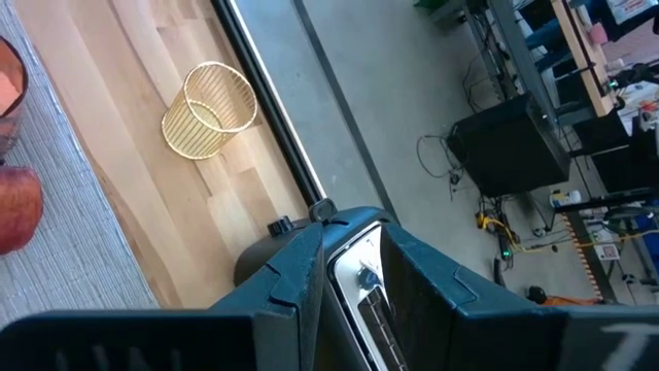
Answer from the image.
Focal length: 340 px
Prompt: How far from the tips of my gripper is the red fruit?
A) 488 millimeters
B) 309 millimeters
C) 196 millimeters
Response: B

